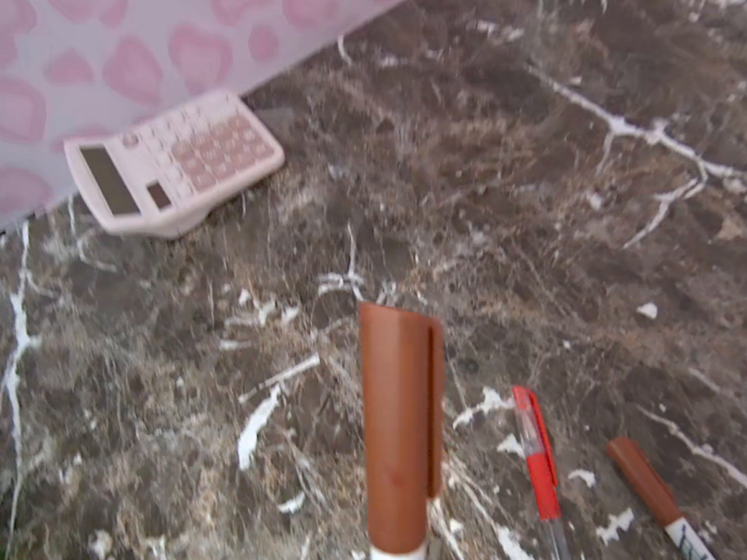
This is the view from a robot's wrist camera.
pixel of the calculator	[172, 163]
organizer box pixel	can't see any organizer box
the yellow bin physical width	not in frame
